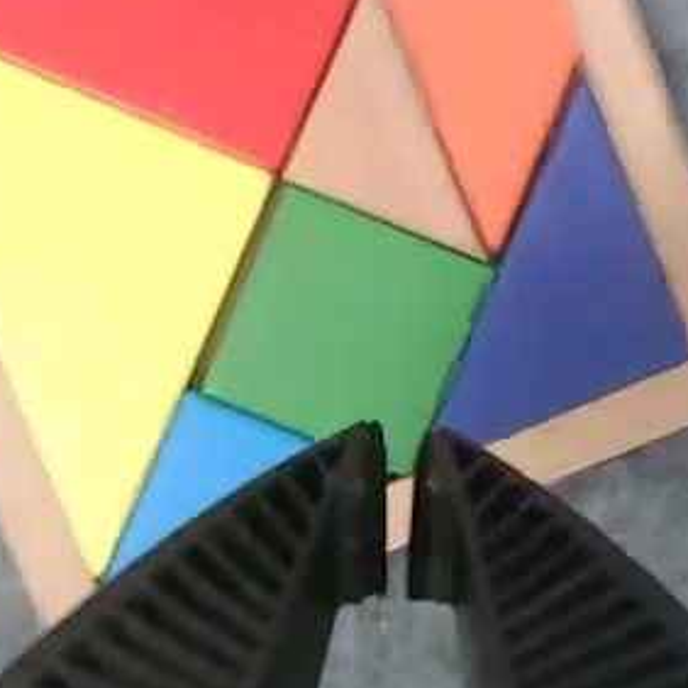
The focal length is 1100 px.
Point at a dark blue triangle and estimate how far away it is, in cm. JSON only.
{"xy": [567, 296], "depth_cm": 17.9}
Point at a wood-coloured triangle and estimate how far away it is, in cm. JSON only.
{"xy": [376, 147], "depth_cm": 17.3}
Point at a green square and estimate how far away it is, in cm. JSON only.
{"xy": [347, 320], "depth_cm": 17.4}
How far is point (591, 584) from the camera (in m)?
0.101
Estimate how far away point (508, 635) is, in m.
0.095
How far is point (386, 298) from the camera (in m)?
0.175
